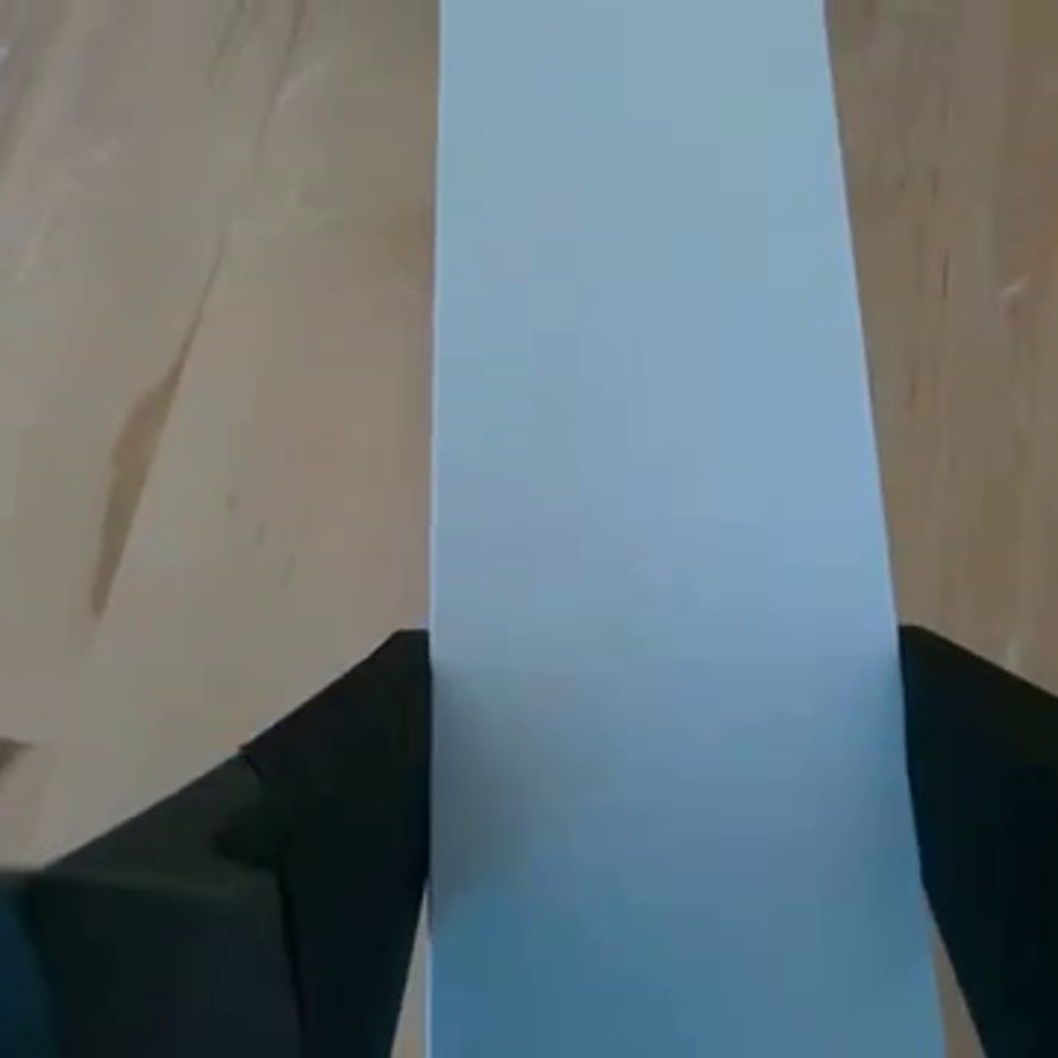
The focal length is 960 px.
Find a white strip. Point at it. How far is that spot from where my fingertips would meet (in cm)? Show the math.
Where the fingertips would meet: pixel (673, 691), depth ~ 10.9 cm
White strip: pixel (680, 912), depth ~ 8.7 cm
Ahead = object depth - fingertip depth = 8.7 - 10.9 = -2.2 cm
Right of the fingertips ~ -0.1 cm
Down from the fingertips ~ 1.7 cm
Straight-line distance = sqrt(ahead**2 + right**2 + down**2) = sqrt((-2.2)**2 + (-0.1)**2 + 1.7**2) = 2.8 cm
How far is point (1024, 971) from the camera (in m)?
0.076
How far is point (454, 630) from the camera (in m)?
0.095
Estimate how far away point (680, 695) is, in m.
0.092
